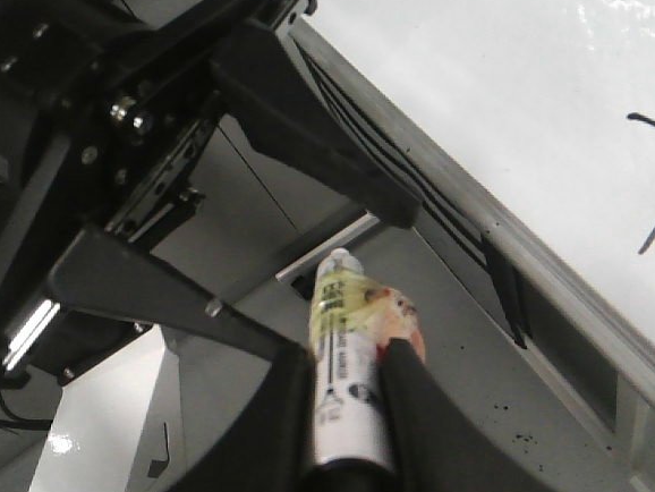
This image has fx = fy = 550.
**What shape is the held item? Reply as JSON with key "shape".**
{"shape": "cylinder"}

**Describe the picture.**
A gripper holds a mostly white marker near a white surface with dark marks on it, with black robot parts at the upper left.

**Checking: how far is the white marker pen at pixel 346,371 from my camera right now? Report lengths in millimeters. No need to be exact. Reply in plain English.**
101 millimeters or so.

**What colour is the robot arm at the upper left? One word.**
Black

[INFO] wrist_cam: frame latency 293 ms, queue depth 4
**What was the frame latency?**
The frame latency was 293 ms.

